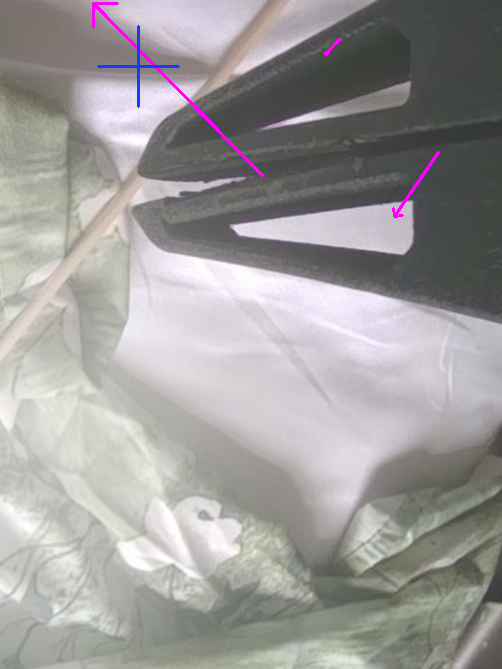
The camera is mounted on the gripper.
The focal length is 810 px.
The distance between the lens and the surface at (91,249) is 25.7 centimeters.
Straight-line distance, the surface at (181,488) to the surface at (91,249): 9.8 centimeters.
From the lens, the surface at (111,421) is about 28.6 centimeters away.
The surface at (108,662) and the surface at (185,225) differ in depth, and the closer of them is the surface at (185,225).
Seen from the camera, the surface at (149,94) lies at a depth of 23.5 centimeters.
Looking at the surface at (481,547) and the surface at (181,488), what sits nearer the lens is the surface at (181,488).
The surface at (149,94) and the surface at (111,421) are 11.6 centimeters apart.
